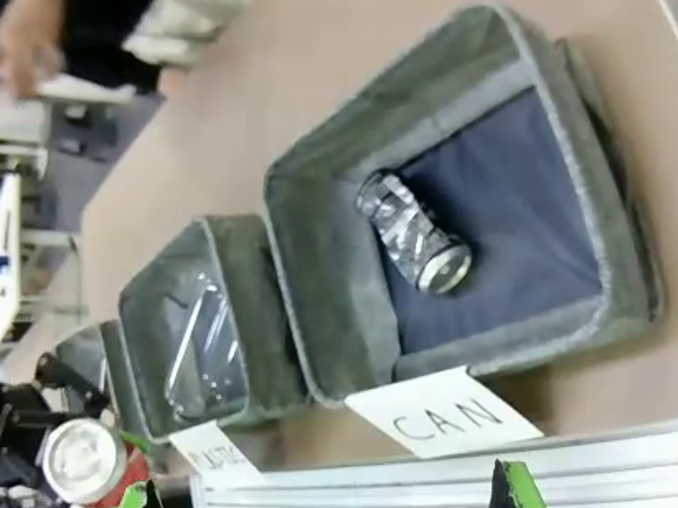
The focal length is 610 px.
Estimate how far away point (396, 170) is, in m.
0.52
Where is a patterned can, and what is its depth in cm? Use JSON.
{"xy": [413, 233], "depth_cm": 46.4}
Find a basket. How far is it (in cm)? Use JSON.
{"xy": [606, 187], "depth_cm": 31.6}
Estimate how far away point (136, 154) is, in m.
1.04
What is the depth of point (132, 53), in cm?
86.6
